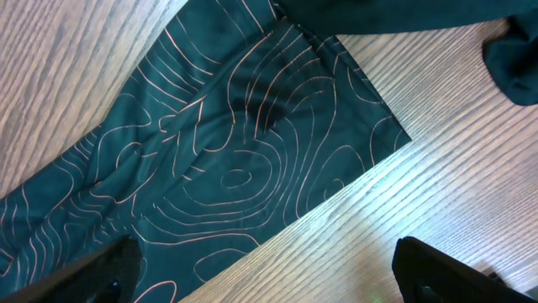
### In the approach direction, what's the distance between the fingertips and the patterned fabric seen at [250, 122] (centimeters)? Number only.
14.4

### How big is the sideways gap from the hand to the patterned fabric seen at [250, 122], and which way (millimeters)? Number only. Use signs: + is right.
-14

